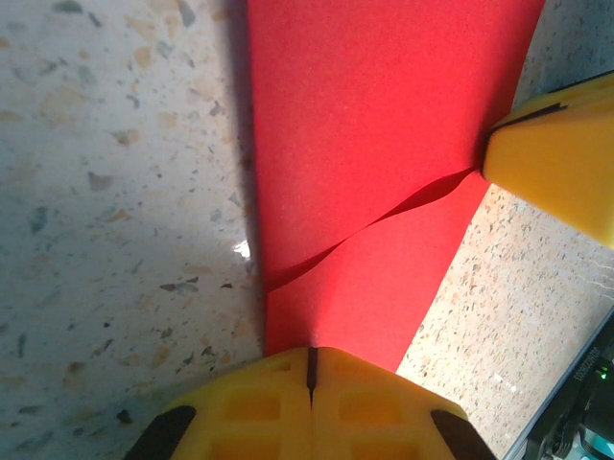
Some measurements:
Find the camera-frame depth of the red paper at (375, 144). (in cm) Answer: Approx. 8.3 cm
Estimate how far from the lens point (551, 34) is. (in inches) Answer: Approx. 4.8 in
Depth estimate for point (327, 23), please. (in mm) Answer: Approx. 65 mm
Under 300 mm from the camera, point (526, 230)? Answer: Yes
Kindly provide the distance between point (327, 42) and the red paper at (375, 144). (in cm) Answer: Approx. 2.5 cm
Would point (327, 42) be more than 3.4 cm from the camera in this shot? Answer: Yes
